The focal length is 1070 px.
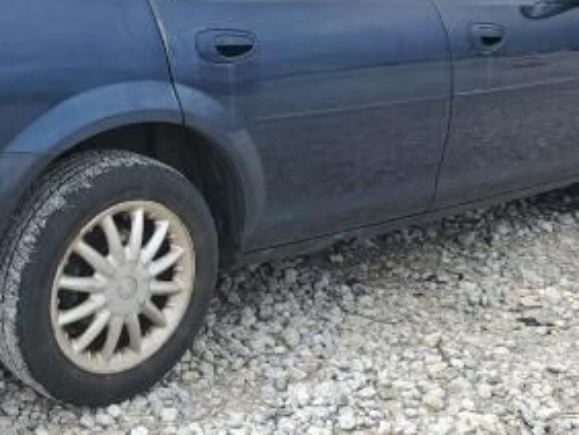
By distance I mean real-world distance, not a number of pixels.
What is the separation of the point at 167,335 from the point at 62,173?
59 cm

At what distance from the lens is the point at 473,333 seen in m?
3.59

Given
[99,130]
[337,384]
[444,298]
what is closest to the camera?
[99,130]

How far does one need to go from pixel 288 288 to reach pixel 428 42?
0.98 meters

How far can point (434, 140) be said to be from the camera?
11.7ft

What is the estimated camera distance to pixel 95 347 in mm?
2863

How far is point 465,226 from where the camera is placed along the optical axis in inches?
178

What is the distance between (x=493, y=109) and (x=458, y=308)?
2.26ft

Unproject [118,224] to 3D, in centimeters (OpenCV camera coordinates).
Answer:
(-46, 2, 284)

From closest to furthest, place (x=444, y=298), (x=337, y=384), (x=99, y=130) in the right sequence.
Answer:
1. (x=99, y=130)
2. (x=337, y=384)
3. (x=444, y=298)

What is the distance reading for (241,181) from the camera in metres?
3.04

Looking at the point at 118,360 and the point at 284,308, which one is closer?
the point at 118,360

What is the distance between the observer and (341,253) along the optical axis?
4145 millimetres

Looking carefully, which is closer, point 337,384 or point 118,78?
point 118,78

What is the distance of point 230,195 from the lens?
3074 mm

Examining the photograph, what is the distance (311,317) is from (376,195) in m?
0.46

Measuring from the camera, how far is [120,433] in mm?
2832

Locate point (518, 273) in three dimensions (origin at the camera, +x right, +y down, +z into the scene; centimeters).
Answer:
(83, 20, 410)

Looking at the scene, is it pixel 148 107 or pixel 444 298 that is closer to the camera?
pixel 148 107

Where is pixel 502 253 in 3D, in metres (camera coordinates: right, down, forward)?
(0.81, 0.13, 4.27)

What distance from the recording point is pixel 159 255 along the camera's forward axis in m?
2.93

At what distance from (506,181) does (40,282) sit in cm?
195

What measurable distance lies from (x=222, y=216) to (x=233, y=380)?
481 millimetres
